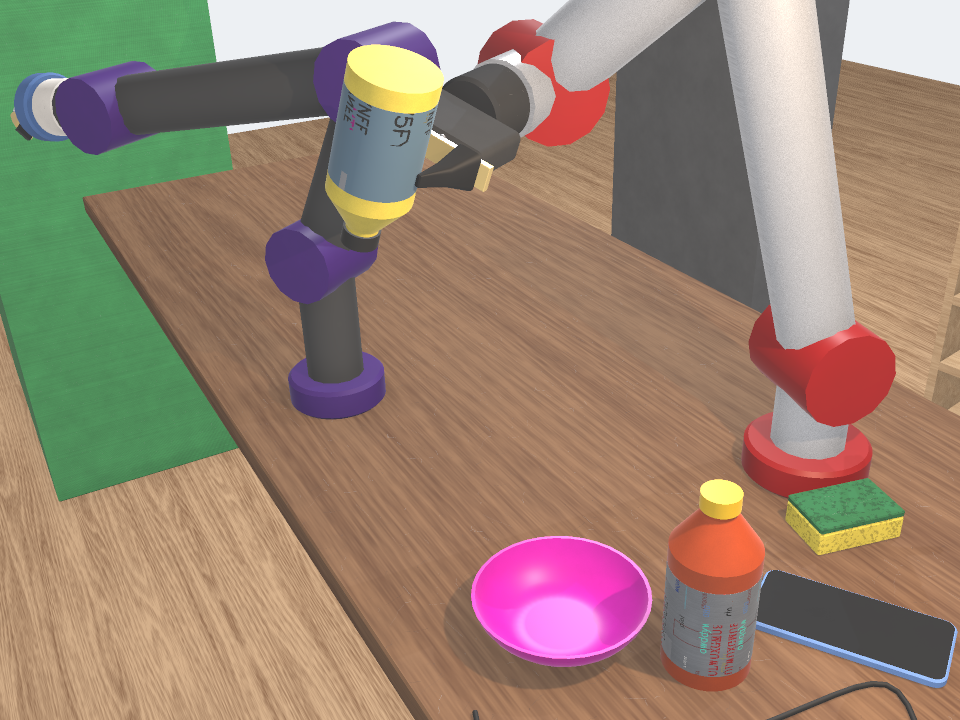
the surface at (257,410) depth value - 114.6 cm
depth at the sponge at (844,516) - 89.4 cm
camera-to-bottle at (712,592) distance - 71.6 cm
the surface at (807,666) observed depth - 78.0 cm
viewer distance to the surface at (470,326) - 131.8 cm
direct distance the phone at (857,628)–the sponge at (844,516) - 12.1 cm
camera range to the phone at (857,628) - 80.2 cm
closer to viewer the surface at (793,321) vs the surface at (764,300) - the surface at (793,321)
